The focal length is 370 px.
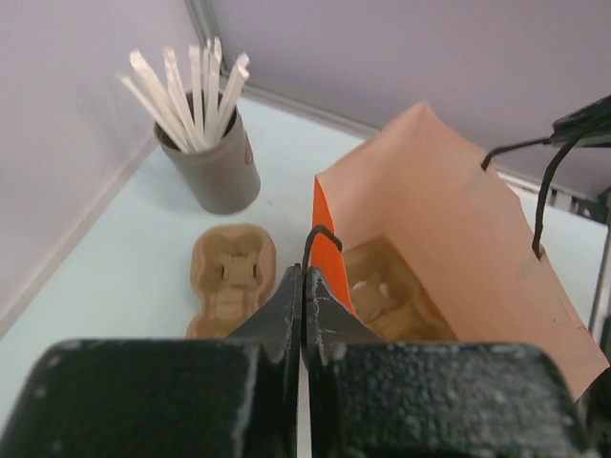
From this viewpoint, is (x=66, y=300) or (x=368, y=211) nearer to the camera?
(x=368, y=211)

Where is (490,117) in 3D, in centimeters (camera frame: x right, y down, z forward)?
(27.7, -17.5, 56.6)

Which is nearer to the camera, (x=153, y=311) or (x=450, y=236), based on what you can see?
(x=450, y=236)

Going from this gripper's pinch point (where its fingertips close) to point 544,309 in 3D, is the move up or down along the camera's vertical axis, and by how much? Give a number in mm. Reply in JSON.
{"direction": "down", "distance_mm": 37}

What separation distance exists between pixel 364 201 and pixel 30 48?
1.421ft

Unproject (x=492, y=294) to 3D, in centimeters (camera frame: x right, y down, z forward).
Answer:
(15.2, 5.2, 30.8)

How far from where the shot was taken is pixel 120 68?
55.5 centimetres

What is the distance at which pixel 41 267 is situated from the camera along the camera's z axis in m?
0.557

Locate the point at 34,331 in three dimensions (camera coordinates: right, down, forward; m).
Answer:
(-0.386, 0.140, 0.520)

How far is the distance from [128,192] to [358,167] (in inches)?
18.20

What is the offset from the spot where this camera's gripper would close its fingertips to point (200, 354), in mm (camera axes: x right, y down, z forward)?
(-8, -7, -116)

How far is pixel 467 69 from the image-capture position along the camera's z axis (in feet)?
1.698

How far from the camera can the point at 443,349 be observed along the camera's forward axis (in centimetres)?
3.4

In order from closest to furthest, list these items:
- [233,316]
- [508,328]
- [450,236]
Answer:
[508,328], [450,236], [233,316]

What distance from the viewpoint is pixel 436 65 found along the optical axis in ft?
1.755

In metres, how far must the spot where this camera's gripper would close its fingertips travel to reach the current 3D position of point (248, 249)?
0.372

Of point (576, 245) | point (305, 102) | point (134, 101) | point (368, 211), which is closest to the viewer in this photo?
point (368, 211)

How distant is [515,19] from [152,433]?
55.1 centimetres

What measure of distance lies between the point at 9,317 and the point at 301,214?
1.466 ft

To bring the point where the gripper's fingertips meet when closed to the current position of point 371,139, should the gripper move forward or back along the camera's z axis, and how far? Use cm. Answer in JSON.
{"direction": "forward", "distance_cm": 13.3}

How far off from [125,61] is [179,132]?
0.621 ft

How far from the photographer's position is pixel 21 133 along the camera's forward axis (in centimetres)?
46.0

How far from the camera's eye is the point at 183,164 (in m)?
0.464

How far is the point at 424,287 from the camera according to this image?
41.1cm

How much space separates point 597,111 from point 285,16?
52.5cm

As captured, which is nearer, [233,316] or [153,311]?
[233,316]

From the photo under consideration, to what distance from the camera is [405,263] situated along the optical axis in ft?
1.396
